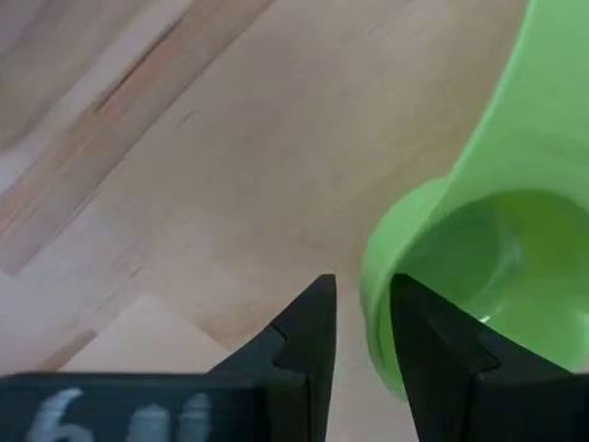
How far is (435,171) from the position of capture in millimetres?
117

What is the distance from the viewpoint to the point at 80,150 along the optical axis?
0.11m

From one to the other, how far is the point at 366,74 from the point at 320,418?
0.276 feet

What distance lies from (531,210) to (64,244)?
0.14 metres

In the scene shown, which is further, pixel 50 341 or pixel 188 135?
pixel 50 341

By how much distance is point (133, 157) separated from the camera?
11.0cm

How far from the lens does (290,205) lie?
0.388 feet

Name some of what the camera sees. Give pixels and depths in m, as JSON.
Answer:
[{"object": "green cup", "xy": [513, 246], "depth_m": 0.118}]

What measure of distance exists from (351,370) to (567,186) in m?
0.10

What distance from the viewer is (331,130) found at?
111 mm

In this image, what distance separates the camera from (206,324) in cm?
13.1

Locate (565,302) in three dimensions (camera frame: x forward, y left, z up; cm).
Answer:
(11.9, -8.7, -2.6)

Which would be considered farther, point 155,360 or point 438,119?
point 155,360

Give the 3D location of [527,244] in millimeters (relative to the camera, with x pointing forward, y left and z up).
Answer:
(117, -72, -7)

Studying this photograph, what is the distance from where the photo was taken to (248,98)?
0.11 metres

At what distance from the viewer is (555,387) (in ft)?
0.13

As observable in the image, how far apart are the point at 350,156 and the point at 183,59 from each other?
0.05 meters

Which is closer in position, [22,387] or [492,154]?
[22,387]
